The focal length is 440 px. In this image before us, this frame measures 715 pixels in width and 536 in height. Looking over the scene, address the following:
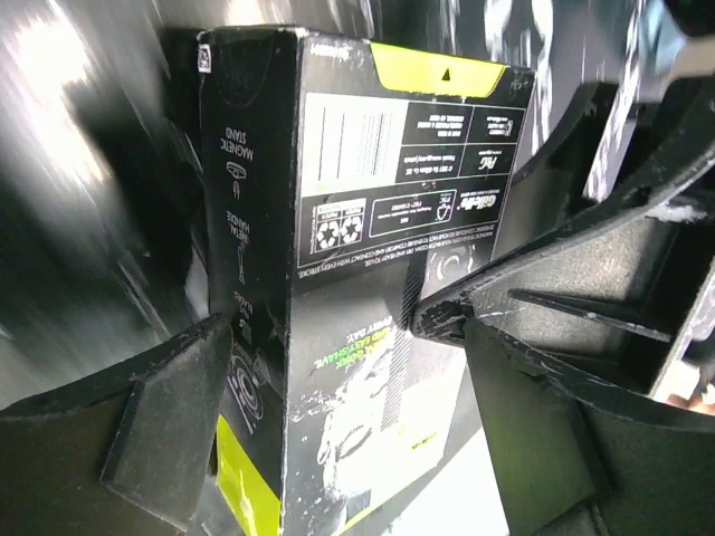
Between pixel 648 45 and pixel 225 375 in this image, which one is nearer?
pixel 225 375

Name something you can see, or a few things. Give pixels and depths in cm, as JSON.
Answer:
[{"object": "pack", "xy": [369, 257], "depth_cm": 12.3}]

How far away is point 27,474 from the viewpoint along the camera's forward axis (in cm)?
5.6

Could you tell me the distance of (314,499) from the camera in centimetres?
16.2

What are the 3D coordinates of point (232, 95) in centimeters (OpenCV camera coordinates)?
(-3.2, -4.4, 10.9)

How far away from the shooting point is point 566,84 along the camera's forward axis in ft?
0.91

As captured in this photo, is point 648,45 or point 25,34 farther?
point 648,45

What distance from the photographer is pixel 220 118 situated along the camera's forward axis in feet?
0.39

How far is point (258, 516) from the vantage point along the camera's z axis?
0.543ft

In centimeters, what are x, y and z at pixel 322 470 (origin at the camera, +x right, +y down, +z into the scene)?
(-1.3, 7.2, 15.8)

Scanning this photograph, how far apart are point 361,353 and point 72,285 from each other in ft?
0.29

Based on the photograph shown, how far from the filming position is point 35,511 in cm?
6.1

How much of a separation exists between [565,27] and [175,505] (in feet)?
0.97

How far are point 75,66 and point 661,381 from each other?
19.1 cm

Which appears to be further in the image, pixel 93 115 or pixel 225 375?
pixel 225 375

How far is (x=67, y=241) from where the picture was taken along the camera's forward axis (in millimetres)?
120

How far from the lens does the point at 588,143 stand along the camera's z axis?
1.094ft

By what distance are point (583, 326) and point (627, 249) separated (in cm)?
3.0
